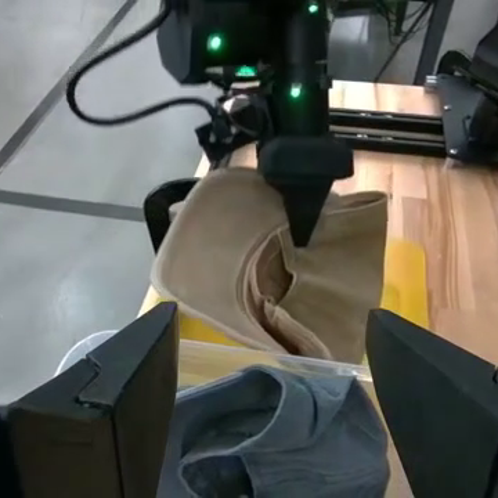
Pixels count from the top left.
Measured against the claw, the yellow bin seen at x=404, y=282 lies right.
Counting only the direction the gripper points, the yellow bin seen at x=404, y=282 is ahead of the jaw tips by 14 in.
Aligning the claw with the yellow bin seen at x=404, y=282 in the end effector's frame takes 6 in right and 6 in down.
